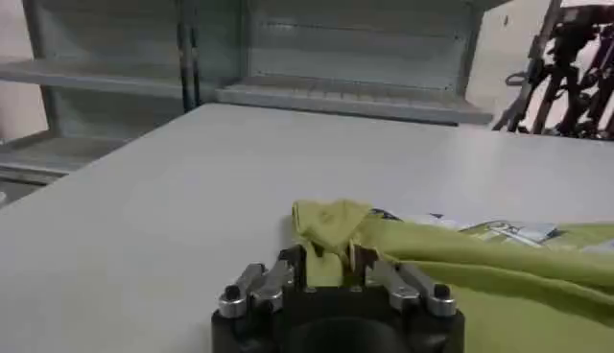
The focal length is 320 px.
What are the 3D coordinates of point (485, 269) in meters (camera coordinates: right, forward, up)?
(0.117, 0.206, -0.058)

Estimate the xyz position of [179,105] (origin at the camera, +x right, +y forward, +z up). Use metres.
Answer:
(-0.579, 1.427, 0.337)

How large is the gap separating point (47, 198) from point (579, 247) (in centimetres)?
44.4

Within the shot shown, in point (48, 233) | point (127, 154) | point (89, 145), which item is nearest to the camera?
point (48, 233)

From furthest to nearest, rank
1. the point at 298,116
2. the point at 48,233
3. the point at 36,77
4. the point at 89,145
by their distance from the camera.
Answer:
the point at 89,145, the point at 36,77, the point at 298,116, the point at 48,233

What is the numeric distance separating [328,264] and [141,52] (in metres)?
1.52

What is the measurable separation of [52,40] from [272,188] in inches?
65.05

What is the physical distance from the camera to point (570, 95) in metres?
1.01

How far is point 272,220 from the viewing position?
0.27 metres

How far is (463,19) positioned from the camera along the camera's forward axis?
3.971 feet

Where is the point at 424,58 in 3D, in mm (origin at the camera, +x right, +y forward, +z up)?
(473, 1279, 497)

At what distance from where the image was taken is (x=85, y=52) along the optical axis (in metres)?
1.40

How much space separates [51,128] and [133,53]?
0.60 meters

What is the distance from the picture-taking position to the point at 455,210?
1.000ft

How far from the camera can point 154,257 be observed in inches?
8.55

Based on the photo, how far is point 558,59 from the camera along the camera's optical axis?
105.7 centimetres

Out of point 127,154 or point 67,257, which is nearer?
point 67,257

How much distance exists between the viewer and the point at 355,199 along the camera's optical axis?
0.32 meters

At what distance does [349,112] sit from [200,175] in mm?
776

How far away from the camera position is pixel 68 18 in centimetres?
135.0

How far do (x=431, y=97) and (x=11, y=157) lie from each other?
5.516 ft

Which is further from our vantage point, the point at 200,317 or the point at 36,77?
the point at 36,77

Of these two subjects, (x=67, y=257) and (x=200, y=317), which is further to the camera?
(x=67, y=257)
